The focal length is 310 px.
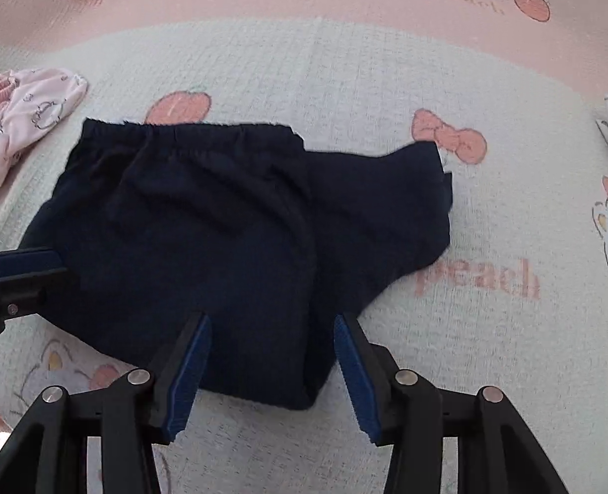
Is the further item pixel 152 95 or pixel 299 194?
pixel 152 95

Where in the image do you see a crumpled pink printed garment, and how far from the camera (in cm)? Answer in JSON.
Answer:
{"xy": [18, 135], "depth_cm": 18.4}

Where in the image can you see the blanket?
(420, 364)

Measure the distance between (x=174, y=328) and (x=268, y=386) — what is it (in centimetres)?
5.1

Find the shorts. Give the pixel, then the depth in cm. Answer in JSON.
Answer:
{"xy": [221, 235], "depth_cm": 14.5}

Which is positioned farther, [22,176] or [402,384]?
[22,176]

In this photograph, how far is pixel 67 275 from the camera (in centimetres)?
12.8

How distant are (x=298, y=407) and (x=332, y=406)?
1.6 centimetres

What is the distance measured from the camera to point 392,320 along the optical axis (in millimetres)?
141

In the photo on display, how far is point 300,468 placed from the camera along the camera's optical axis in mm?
116

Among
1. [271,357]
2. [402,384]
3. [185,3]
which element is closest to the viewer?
[402,384]

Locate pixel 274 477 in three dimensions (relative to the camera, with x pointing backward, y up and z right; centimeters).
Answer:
(-11.4, -10.9, -1.0)

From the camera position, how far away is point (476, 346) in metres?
0.13

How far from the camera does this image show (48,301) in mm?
123

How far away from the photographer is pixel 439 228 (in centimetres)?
14.9

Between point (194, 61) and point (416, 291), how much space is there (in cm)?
25.6

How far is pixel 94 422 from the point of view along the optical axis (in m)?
0.06

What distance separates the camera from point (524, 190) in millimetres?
165

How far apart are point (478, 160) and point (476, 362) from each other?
12.5 centimetres

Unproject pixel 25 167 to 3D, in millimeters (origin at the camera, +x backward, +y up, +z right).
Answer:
(-192, 78, -261)
